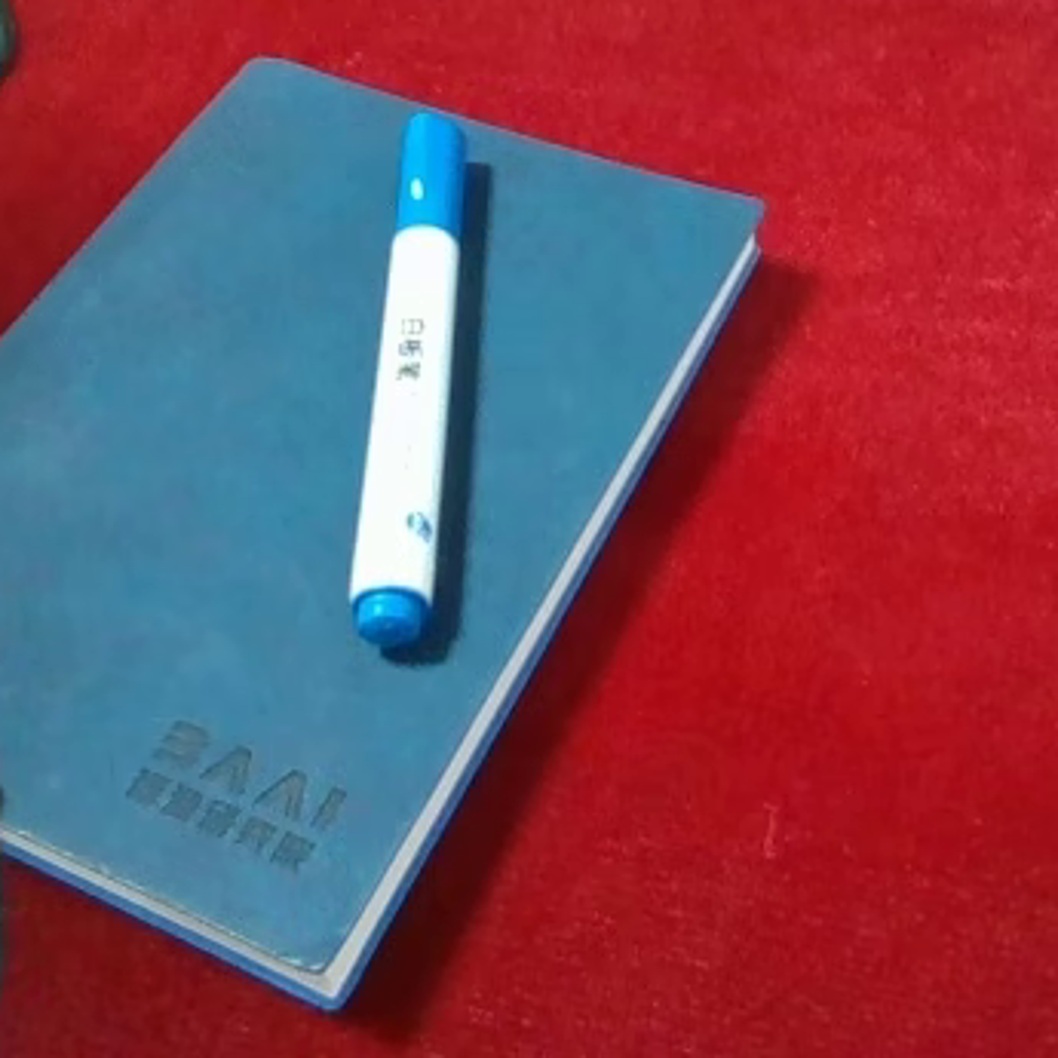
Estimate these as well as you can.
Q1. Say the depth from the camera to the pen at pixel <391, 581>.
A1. 376 millimetres

